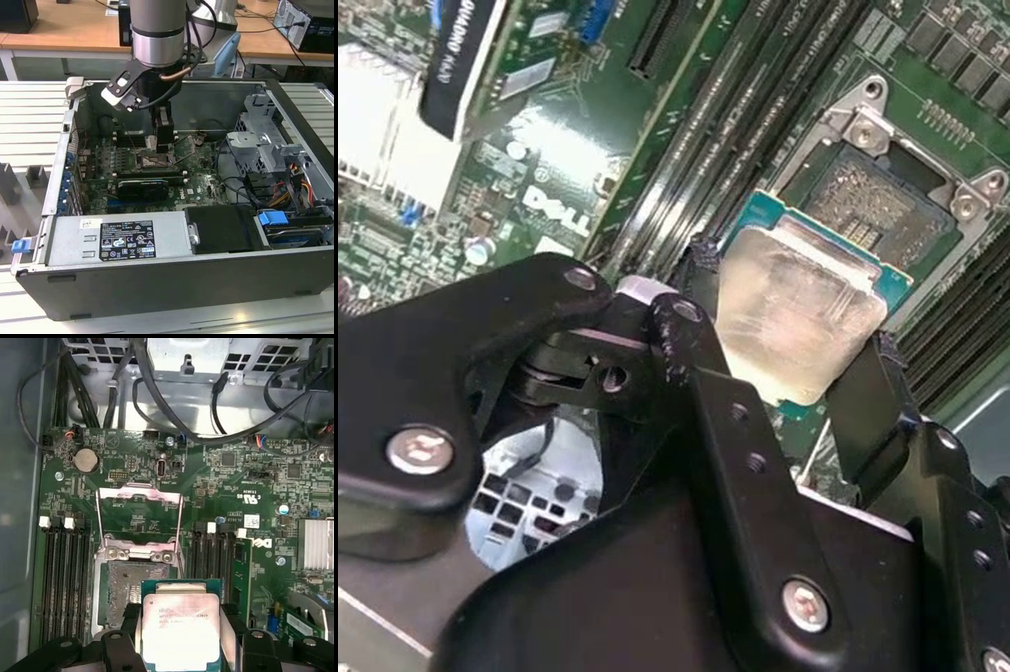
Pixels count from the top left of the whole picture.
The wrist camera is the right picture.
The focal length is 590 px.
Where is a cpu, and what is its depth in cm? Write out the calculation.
Position in the image: (798, 316)
Edge pixels: (719, 267), (860, 351)
Size in the image = √((860 − 719)² + (351 − 267)²) = 164 px
Real size ≈ 4.2 cm
Depth = focal length × real size ÷ size in the image = 590 × 4.2 ÷ 164 = 15.1 cm
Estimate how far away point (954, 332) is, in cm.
24.2
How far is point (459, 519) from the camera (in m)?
0.061
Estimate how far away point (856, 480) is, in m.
0.131
